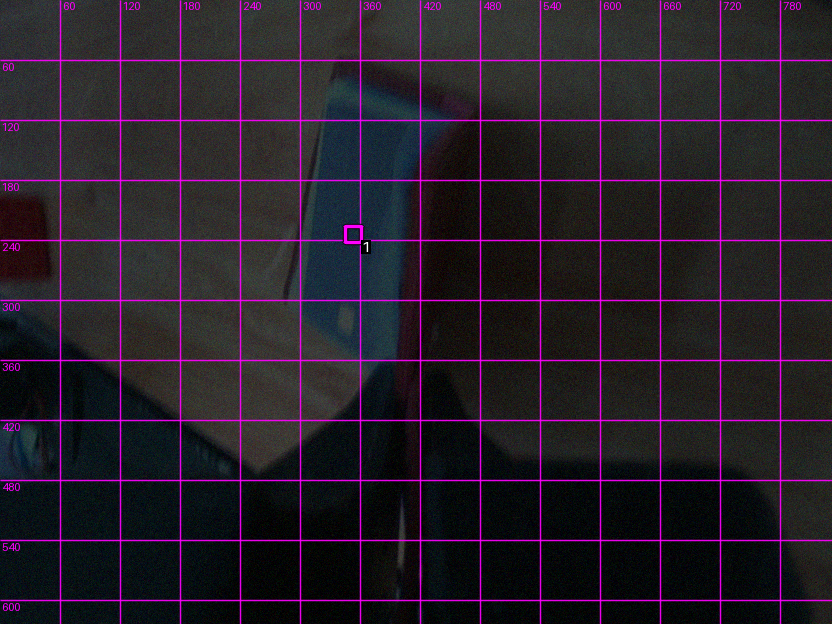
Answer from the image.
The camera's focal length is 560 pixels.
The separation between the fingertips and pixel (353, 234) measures 73 mm.
